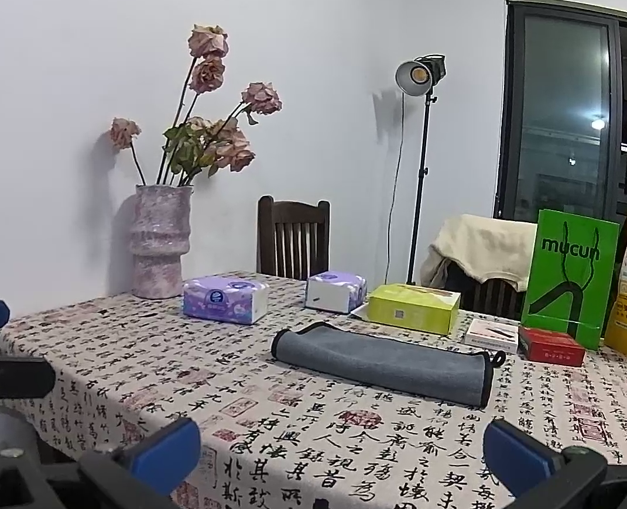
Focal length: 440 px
The surface at [304, 265] sits 161cm from the camera.
The surface at [6, 102] sits 62cm from the camera.
The surface at [188, 323] sits 74cm from the camera.
The surface at [157, 351] sits 59cm from the camera.
The surface at [559, 263] sits 78cm from the camera.
The surface at [492, 189] sits 216cm from the camera.
The distance of the surface at [157, 351] from the surface at [304, 265] is about 104cm.
